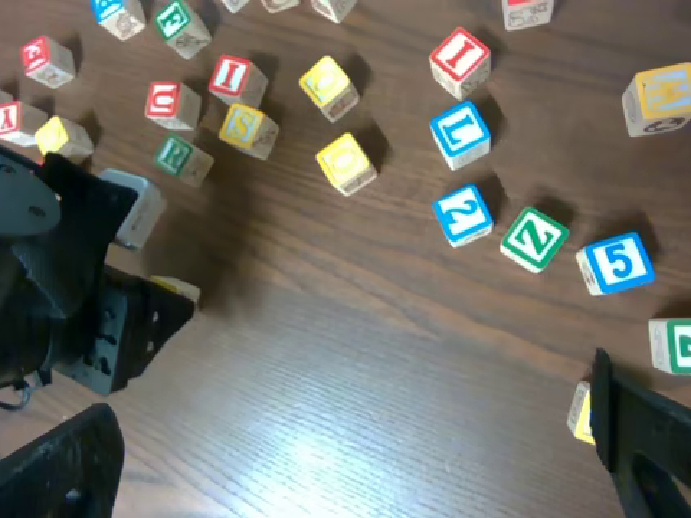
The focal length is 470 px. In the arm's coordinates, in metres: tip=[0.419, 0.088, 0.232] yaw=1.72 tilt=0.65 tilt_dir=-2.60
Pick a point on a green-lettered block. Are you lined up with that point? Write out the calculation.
Green-lettered block: pixel (536, 236)
Where the gripper would land if lowered vertically: (438, 361)
Error right in the picture: about 0.063 m
Error up in the picture: about 0.077 m
Picture right, in the arm's axes = (cos(yaw), sin(yaw)) = (cos(1.72), sin(1.72)) = (-0.149, 0.989)
Picture up, in the arm's axes = (-sin(yaw), cos(yaw)) = (-0.989, -0.149)
Move = error right * picture right + error up * picture up = 0.063 * (-0.149, 0.989) + 0.077 * (-0.989, -0.149) = (-0.086, 0.051) m
Target = tip + move = (0.419, 0.088) + (-0.086, 0.051) = (0.333, 0.139) m
Length of the move = sqrt((-0.086)^2 + 0.051^2) = 0.100 m
Lined up (within 0.02 m)? 0.100 >= 0.02, so no
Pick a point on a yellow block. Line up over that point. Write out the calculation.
Yellow block: pixel (324, 81)
Where the gripper would land if lowered vertically: (438, 361)
Error right in the picture: about -0.072 m
Error up in the picture: about 0.199 m
Picture right, in the arm's axes = (cos(yaw), sin(yaw)) = (cos(1.72), sin(1.72)) = (-0.149, 0.989)
Picture up, in the arm's axes = (-sin(yaw), cos(yaw)) = (-0.989, -0.149)
Move = error right * picture right + error up * picture up = -0.072 * (-0.149, 0.989) + 0.199 * (-0.989, -0.149) = (-0.186, -0.101) m
Target = tip + move = (0.419, 0.088) + (-0.186, -0.101) = (0.233, -0.013) m
Length of the move = sqrt((-0.186)^2 + (-0.101)^2) = 0.212 m
Lined up already (within 0.02 m)? 0.212 >= 0.02, so no
